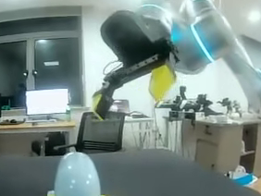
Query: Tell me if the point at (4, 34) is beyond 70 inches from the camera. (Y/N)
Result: Y
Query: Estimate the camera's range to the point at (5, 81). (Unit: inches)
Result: 99.1 inches
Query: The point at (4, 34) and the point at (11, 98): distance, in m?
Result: 1.081 metres
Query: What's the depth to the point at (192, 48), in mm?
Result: 400 millimetres
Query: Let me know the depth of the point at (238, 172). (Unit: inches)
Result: 57.6 inches
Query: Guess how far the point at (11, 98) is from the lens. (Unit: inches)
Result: 99.2 inches
